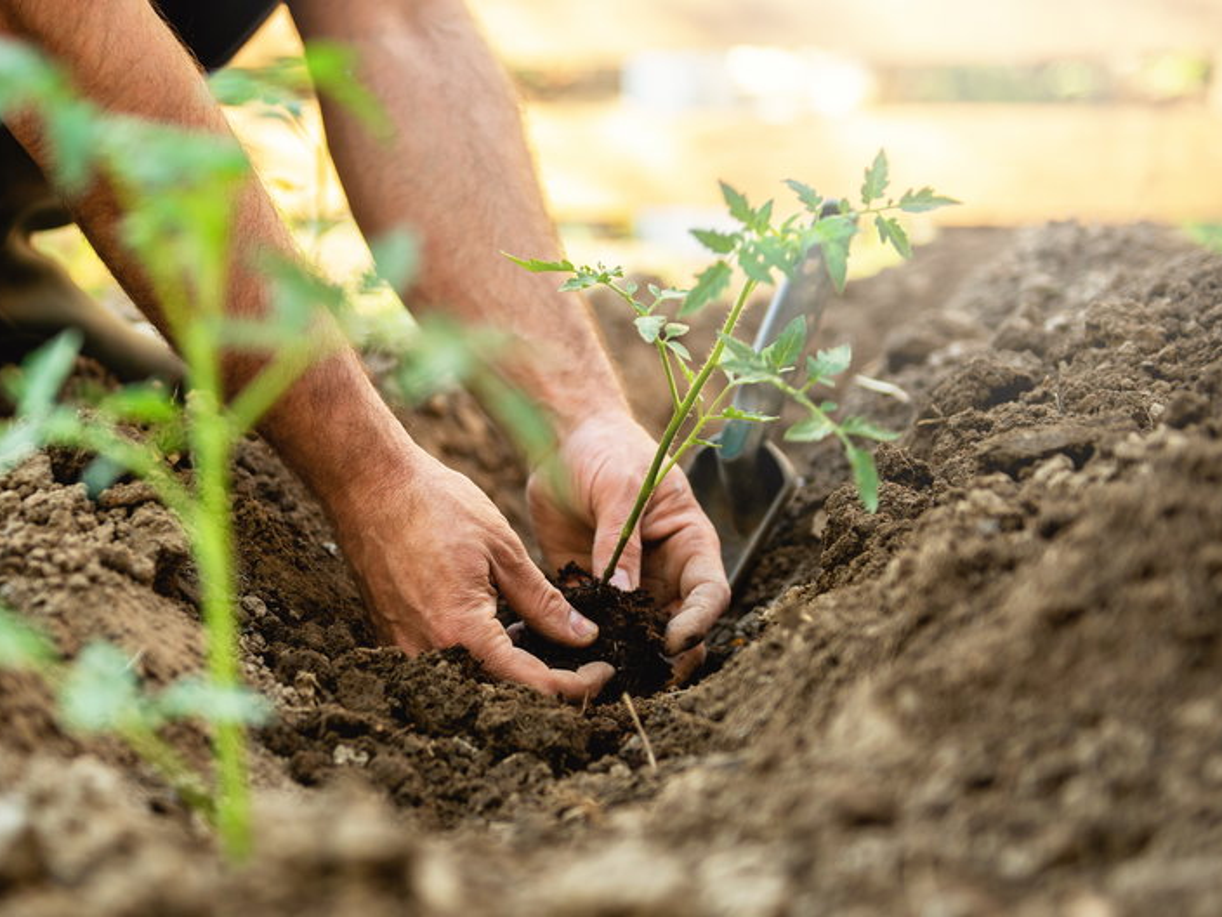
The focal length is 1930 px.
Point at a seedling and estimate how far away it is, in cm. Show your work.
Pixel: (736, 355)
Edges: (601, 577), (889, 167)
Size in the image = √((889 − 601)² + (577 − 167)²) = 501 px
Actual size ≈ 24.2 cm
Depth = focal length × actual size / size in the image = 1930 × 24.2 / 501 = 93.2 cm
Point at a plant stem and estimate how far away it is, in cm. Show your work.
Pixel: (676, 429)
Edges: (603, 582), (752, 280)
Size in the image = √((752 − 603)² + (582 − 280)²) = 337 px
Actual size ≈ 17.1 cm
Depth = focal length × actual size / size in the image = 1930 × 17.1 / 337 = 97.9 cm
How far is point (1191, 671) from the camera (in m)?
0.74
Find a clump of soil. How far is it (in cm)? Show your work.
Pixel: (615, 636)
Edges: (554, 580), (667, 681)
Size in the image = √((667 − 554)² + (681 − 580)²) = 152 px
Actual size ≈ 8.3 cm
Depth = focal length × actual size / size in the image = 1930 × 8.3 / 152 = 105.4 cm
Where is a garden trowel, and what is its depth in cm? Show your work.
Pixel: (747, 447)
Edges: (729, 582), (813, 249)
Size in the image = √((813 − 729)² + (582 − 249)²) = 343 px
Actual size ≈ 22.0 cm
Depth = focal length × actual size / size in the image = 1930 × 22.0 / 343 = 123.8 cm
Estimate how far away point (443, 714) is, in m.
0.96
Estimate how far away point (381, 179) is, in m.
1.27
